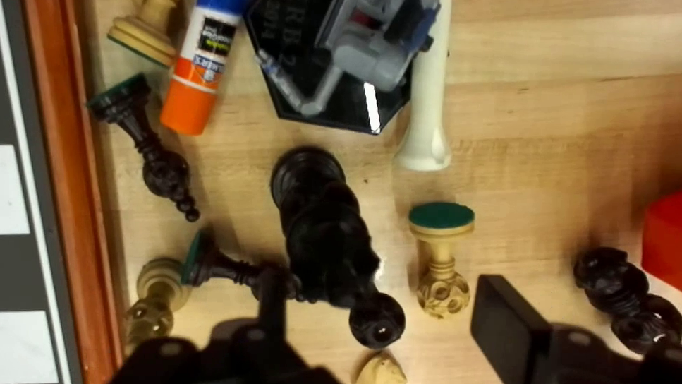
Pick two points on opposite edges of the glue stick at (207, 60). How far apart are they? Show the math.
Physical size ~ 1.9 cm
Edge pixels: (180, 52), (226, 66)
Apparent size = sqrt((226 - 180)**2 + (66 - 52)**2) = 48 px
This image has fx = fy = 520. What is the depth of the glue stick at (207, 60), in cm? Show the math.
Distance from the camera = focal length * physical size / apparent size = 520 * 1.9 / 48 = 20.6 cm
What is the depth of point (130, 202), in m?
0.250
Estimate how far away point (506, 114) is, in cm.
24.6
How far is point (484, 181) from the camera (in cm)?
25.6
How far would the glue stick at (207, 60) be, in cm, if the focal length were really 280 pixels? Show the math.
Distance from the camera = focal length * physical size / apparent size = 280 * 1.9 / 48 = 11.1 cm
